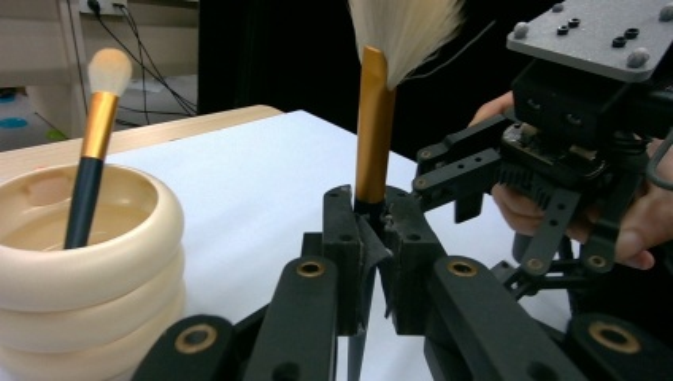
1. the depth at the surface at (49, 26)?
Roughly 1.234 m.
2. Camera-wise, the surface at (188, 23) or the surface at (561, 97), which is closer?
The surface at (561, 97).
3. Say the depth of the surface at (86, 251).
Roughly 0.158 m.
4. is the surface at (56, 203) closer than 0.3 m to the camera
Yes.
5. For this image, is the camera closer to the surface at (173, 277) or not, when compared with the surface at (432, 283)?
No.
6. In the actual world, the surface at (188, 23) is how far from the surface at (49, 26)?
Roughly 0.527 m.
